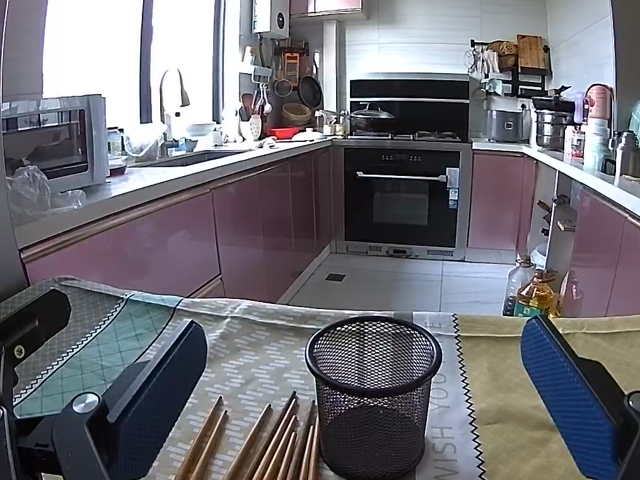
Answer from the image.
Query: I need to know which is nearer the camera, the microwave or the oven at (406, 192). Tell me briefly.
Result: It looks like the microwave is nearer.
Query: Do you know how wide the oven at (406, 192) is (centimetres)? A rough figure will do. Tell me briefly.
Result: Around 81cm, I'd say.
